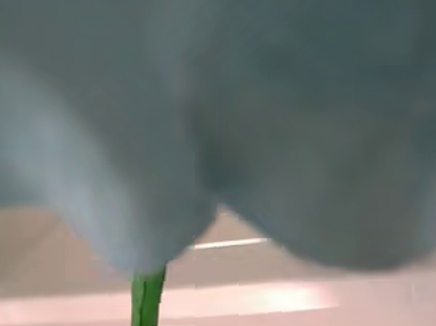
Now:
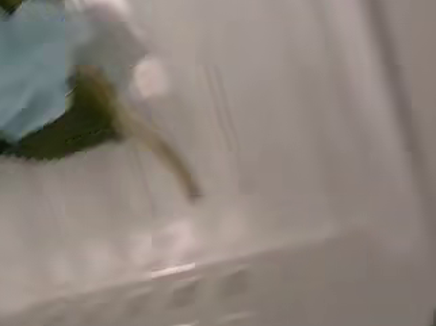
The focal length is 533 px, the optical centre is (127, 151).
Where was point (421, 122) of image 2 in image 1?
out of view
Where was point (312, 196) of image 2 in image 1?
out of view
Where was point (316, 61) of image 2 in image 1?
out of view
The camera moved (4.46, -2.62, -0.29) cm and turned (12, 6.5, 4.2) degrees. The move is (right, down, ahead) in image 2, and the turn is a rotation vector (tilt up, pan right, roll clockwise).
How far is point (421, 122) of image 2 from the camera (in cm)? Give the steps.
Match in image 1: out of view, so can't triangulate
Estimated depth ≈ 25.6 cm
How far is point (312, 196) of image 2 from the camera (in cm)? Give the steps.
Match in image 1: out of view, so can't triangulate
Estimated depth ≈ 27.0 cm
